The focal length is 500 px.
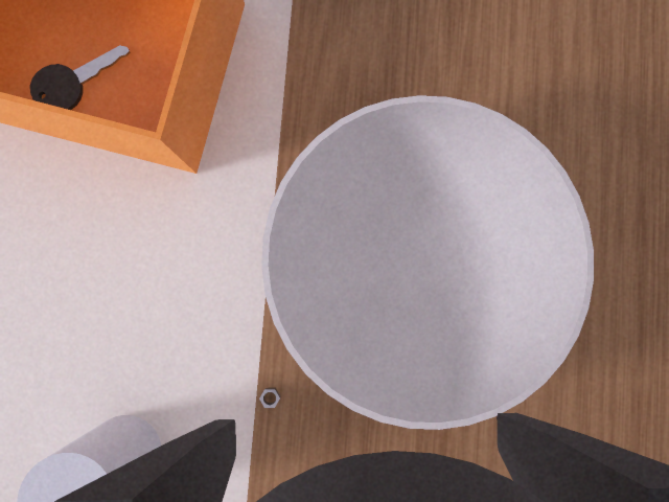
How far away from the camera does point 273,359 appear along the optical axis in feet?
0.902

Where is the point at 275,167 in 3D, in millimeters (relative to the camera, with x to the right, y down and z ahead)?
(-34, -47, 284)

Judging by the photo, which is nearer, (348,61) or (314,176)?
(314,176)

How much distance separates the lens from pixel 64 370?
27.2 cm

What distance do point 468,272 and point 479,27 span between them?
5.68 inches

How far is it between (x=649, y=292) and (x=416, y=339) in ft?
0.450

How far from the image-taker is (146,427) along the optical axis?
0.873 ft

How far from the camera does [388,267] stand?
0.277 meters

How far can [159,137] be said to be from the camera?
218mm

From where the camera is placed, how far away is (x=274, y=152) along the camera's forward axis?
0.934 ft

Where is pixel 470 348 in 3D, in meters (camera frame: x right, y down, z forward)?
(0.072, 0.052, 0.263)

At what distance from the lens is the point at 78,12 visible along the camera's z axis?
285 mm

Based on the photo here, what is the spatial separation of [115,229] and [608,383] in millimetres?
289

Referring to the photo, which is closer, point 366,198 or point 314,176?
point 314,176

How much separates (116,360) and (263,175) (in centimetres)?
13.0

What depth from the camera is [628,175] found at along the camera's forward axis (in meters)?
0.288
